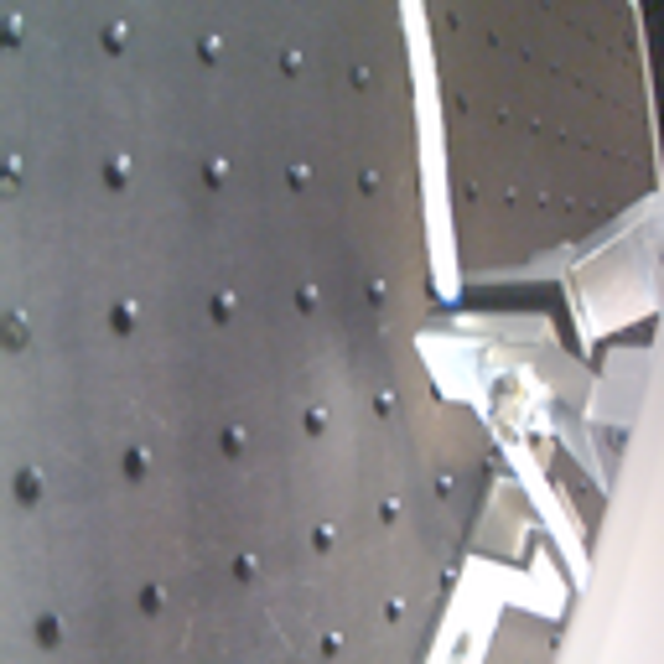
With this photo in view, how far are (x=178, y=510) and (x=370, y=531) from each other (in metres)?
0.060

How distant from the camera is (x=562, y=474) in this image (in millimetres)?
225

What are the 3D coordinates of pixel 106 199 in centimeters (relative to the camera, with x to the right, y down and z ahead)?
(-4.9, -2.3, 11.4)

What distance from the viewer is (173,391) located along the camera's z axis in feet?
0.403

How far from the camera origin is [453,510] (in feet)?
0.589

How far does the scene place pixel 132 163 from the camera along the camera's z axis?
4.63 inches

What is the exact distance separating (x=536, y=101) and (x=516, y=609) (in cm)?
16.0

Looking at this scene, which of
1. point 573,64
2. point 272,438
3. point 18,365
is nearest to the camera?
point 18,365

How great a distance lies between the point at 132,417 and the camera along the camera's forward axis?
11.7 centimetres

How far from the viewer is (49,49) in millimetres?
106

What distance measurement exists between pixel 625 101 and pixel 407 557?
0.247 m

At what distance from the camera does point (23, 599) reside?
0.100m

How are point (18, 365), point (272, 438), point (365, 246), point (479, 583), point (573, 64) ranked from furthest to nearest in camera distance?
point (573, 64) > point (479, 583) > point (365, 246) > point (272, 438) > point (18, 365)

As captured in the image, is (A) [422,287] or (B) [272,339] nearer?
(B) [272,339]

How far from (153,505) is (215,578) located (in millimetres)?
21

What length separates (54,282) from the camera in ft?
0.350

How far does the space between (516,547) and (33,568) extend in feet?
0.545

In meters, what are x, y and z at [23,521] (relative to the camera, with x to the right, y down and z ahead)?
(-0.063, 0.029, 0.101)

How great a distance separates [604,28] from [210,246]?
0.860 ft

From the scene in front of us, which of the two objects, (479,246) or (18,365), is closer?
(18,365)

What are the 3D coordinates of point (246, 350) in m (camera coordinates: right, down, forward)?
(-0.020, 0.003, 0.134)

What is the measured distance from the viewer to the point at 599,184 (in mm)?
255

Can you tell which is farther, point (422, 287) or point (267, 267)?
point (422, 287)
